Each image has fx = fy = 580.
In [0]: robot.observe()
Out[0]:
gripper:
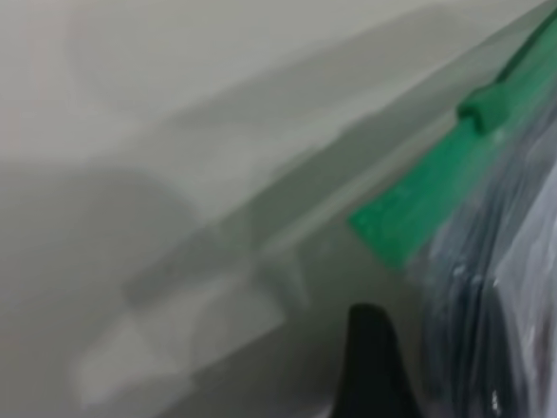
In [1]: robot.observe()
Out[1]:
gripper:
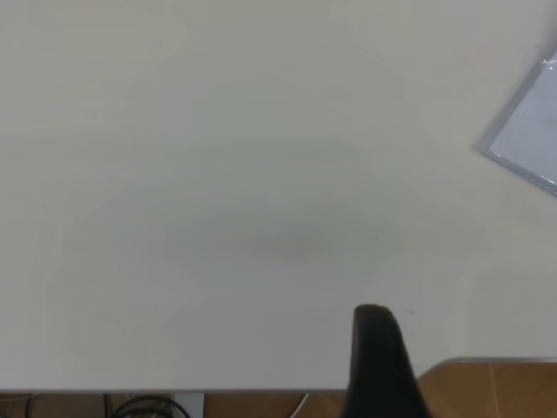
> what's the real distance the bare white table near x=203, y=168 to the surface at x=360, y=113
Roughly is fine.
approximately 16 centimeters
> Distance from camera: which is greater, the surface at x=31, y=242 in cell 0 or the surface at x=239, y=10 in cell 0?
the surface at x=239, y=10 in cell 0
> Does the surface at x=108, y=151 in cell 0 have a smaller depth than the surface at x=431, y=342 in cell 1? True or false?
true
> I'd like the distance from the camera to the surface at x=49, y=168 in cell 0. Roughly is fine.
approximately 11 centimeters
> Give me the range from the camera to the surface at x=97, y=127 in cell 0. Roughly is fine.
approximately 11 centimeters
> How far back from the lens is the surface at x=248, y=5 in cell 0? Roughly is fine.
approximately 13 centimeters
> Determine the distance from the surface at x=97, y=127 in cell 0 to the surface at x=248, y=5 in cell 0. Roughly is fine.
approximately 4 centimeters
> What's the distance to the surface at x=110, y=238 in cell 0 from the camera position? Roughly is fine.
approximately 11 centimeters
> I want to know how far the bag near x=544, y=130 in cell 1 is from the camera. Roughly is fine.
approximately 54 centimeters
